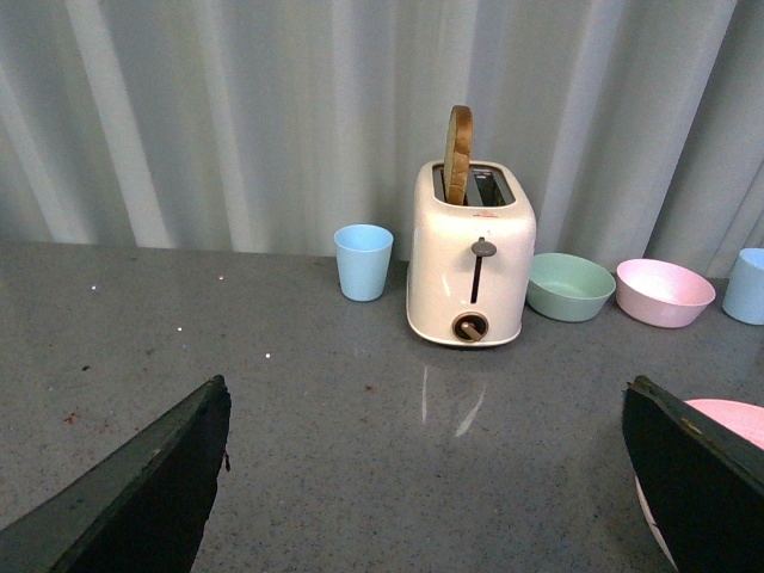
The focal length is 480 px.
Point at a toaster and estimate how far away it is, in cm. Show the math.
Position in the image: (470, 247)
Opposite edges: (412, 248), (531, 259)
Apparent size = sqrt((531 - 412)^2 + (259 - 248)^2) = 120 px
Real size: about 12.7 cm
Distance from the camera = focal length * real size / apparent size = 480 * 12.7 / 120 = 50.8 cm
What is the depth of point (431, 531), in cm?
36.8
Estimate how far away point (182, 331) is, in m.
0.577
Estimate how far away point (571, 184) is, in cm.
66.8
